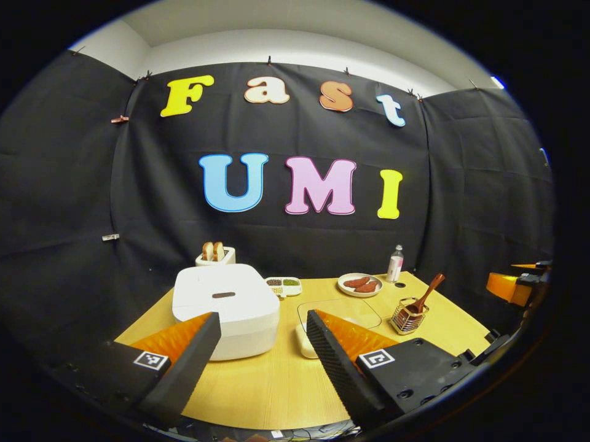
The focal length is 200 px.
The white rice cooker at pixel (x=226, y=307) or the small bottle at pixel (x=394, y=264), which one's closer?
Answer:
Going with the white rice cooker.
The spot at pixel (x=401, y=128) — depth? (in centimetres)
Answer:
Approximately 90.3 cm.
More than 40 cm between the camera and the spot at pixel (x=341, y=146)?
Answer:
yes
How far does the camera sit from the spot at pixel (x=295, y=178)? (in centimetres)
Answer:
That's 90.1 cm.
